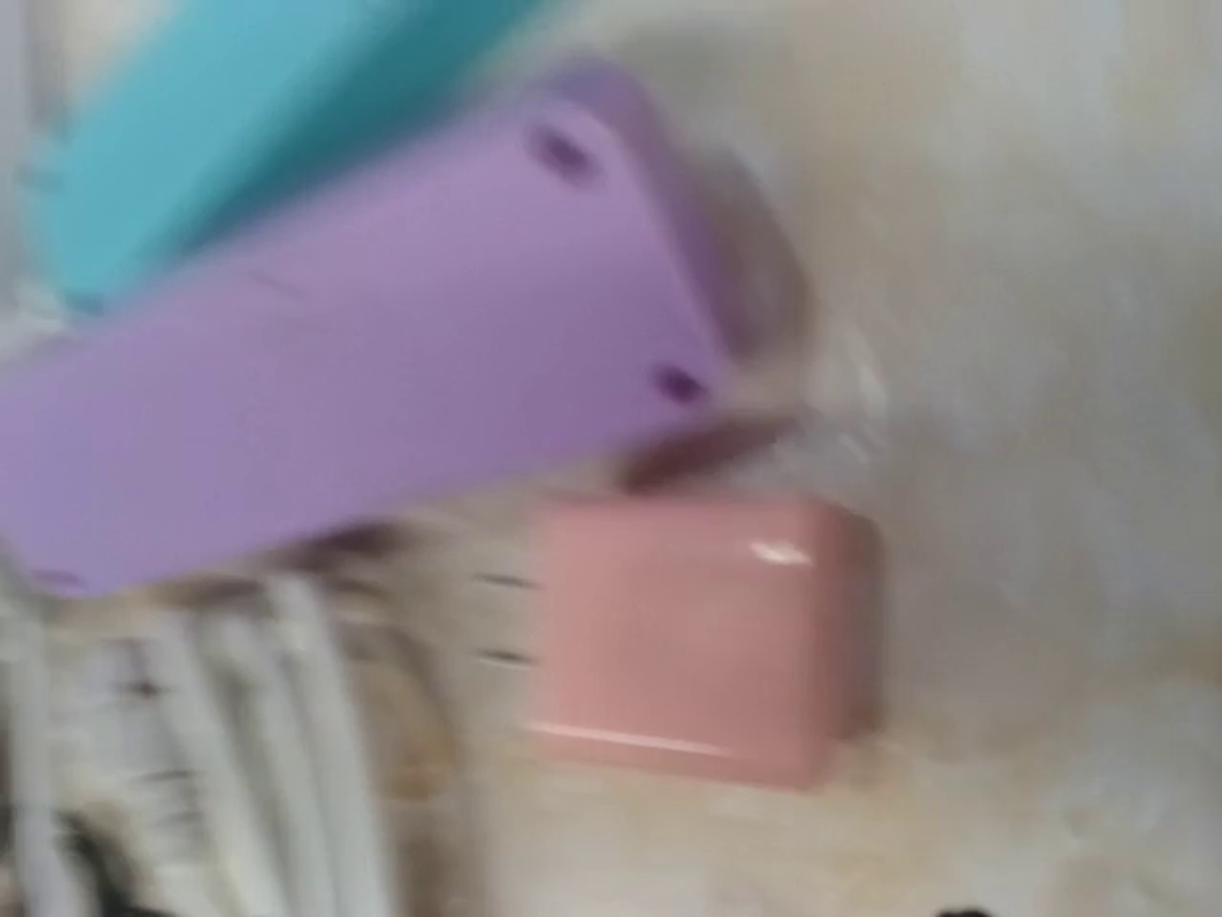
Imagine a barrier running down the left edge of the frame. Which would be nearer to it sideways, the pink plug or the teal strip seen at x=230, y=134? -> the teal strip
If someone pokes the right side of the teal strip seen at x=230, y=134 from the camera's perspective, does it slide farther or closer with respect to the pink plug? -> farther
